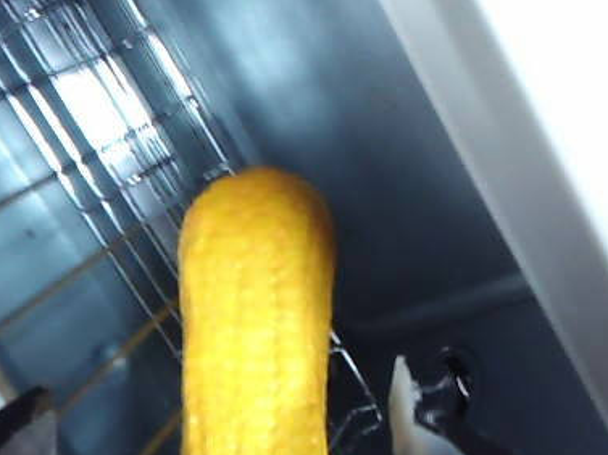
Measured at the fingertips, my distance to the corn is 9 millimetres.
